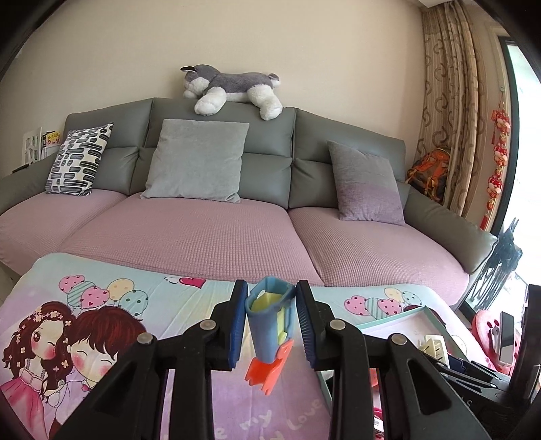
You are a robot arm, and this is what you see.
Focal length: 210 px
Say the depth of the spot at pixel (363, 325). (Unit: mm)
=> It's roughly 305 mm from the lens.
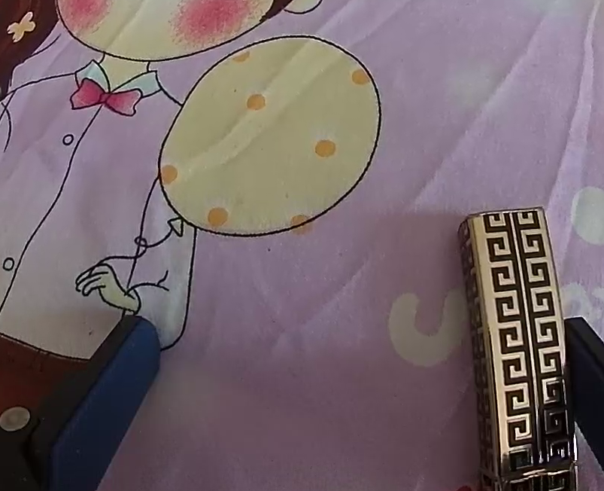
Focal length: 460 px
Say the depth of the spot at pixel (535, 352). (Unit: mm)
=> It's roughly 98 mm from the lens.
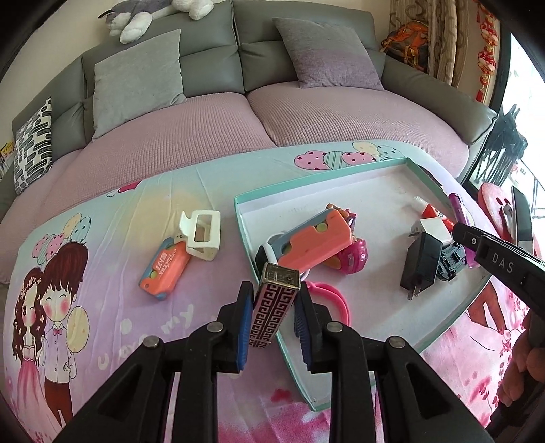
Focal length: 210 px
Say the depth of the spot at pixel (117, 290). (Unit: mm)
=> It's roughly 202 mm from the lens.
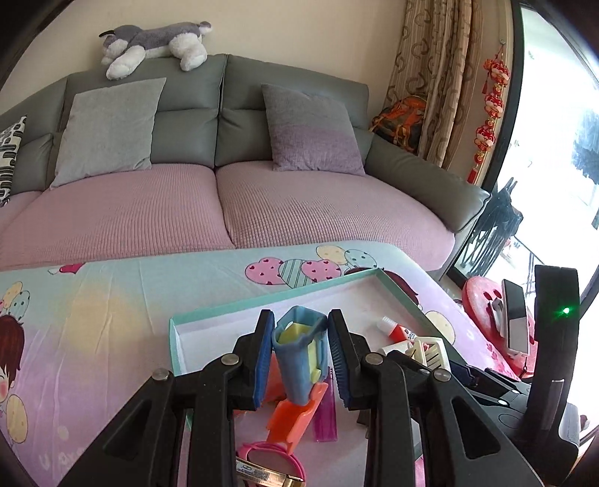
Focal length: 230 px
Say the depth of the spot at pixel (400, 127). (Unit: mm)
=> It's roughly 1080 mm from the lens.
